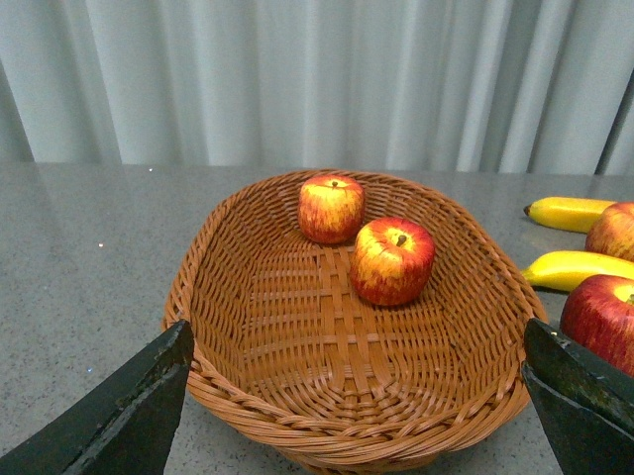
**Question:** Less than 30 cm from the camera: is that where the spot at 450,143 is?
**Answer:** No

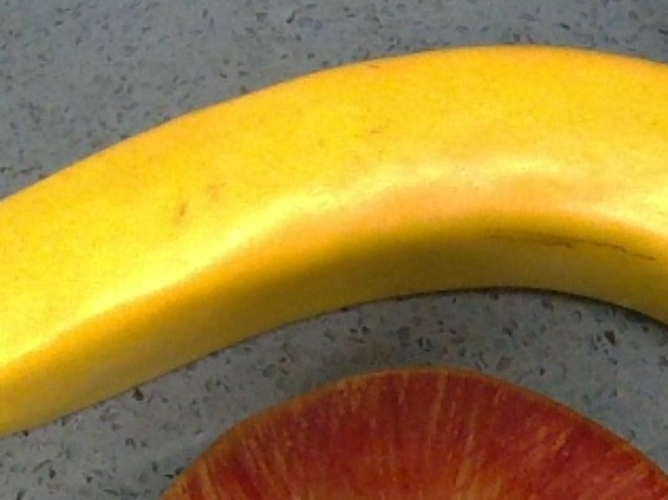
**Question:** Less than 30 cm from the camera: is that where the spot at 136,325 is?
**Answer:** Yes

